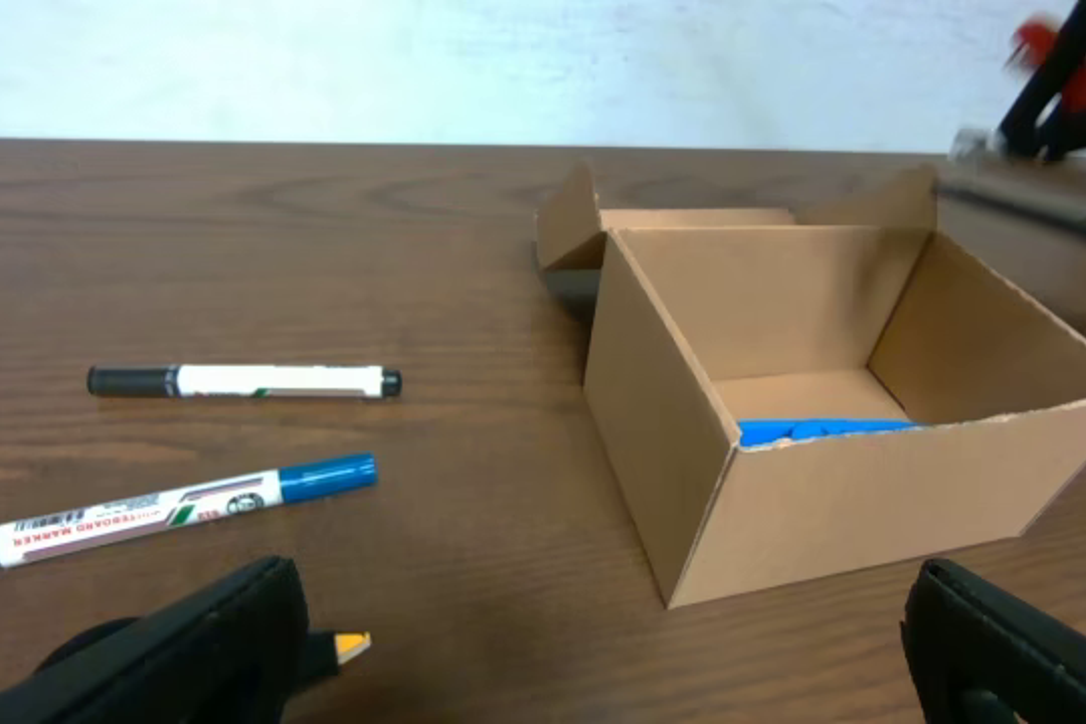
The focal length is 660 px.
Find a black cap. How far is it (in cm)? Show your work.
Pixel: (133, 381)
Edge pixels: (87, 381), (171, 381)
Apparent span = 171 − 87 = 84 px
True span ≈ 3.7 cm
Distance = focal length × true span / apparent span = 660 × 3.7 / 84 = 29.1 cm
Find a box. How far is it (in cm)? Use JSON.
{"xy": [785, 312], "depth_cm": 36.4}
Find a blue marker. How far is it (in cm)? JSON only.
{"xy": [25, 541], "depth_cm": 23.5}
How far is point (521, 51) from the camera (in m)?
0.563
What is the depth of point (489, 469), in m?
0.310
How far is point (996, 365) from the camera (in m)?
0.326
